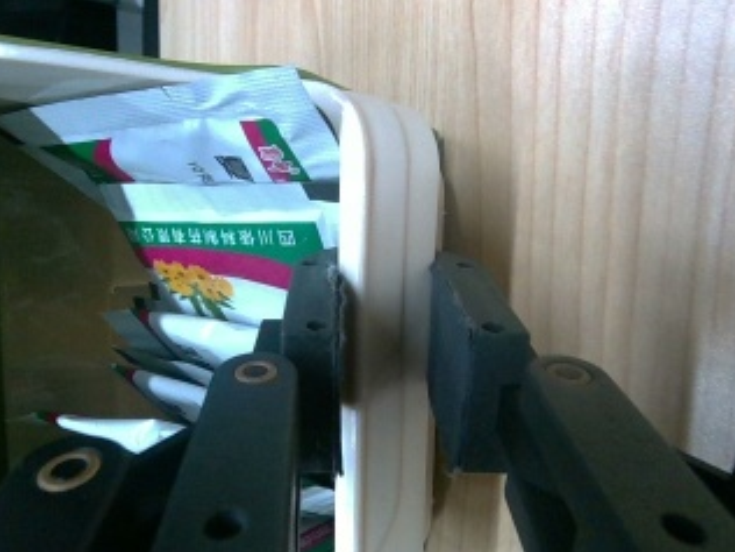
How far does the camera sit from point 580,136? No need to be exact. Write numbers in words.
Twelve centimetres

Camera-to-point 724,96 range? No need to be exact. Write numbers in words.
Ten centimetres

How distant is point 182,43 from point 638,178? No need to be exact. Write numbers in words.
Thirty-five centimetres

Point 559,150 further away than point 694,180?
Yep

